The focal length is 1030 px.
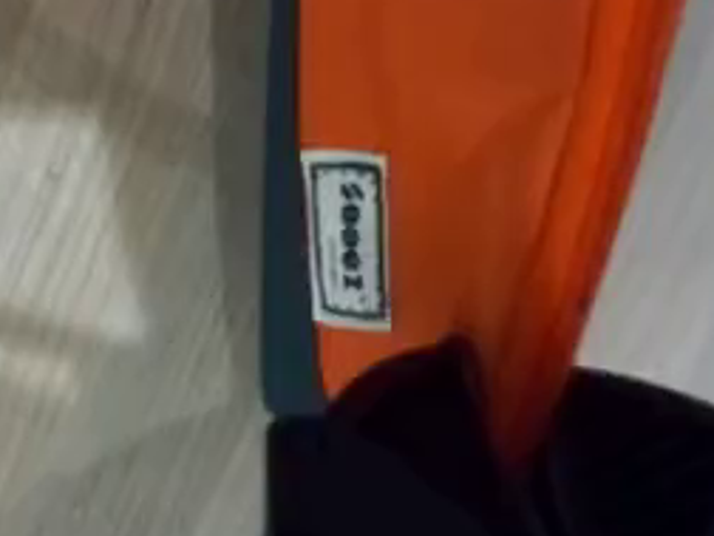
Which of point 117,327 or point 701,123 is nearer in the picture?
point 117,327

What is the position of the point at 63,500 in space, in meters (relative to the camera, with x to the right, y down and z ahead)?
(-0.074, 0.058, 0.251)

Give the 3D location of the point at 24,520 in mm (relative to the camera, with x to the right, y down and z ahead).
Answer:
(-83, 63, 249)

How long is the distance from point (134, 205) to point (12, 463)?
71 millimetres

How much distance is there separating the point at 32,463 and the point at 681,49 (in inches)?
7.81

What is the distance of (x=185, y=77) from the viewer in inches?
9.71

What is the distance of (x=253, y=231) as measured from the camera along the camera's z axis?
0.841ft

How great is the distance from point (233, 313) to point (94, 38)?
74 mm

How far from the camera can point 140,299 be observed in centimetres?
25.0

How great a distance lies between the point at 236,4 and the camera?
248mm

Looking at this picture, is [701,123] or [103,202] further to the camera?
[701,123]

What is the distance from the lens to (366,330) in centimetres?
20.6

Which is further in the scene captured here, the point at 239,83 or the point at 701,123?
the point at 701,123

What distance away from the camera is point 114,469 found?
25.4 centimetres

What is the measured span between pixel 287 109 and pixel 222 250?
0.038 meters

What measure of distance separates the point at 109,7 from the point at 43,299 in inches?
2.78

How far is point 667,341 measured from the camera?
29.5cm

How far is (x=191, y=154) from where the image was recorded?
249mm

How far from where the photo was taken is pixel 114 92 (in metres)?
0.242

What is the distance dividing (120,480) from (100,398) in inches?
0.88

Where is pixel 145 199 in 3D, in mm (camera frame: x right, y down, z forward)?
(-51, -17, 248)
